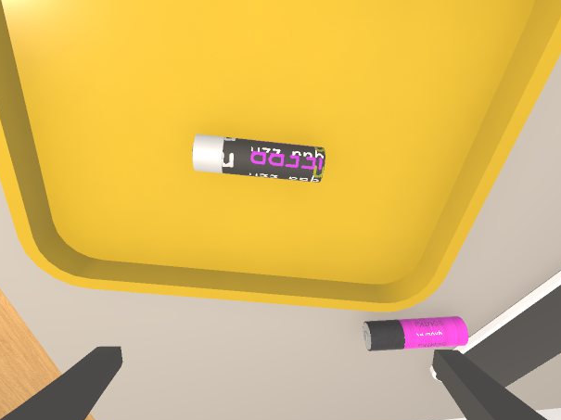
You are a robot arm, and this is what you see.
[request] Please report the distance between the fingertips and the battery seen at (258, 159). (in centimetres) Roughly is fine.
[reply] 9 cm
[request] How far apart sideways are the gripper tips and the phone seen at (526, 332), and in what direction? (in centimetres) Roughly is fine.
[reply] 19 cm right
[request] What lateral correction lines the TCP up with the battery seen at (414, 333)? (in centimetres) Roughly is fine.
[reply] 10 cm right
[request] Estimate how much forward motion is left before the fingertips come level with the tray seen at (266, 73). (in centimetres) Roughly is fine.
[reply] 8 cm
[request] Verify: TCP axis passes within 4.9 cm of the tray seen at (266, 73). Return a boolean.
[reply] false
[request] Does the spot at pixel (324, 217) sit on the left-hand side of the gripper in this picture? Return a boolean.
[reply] false
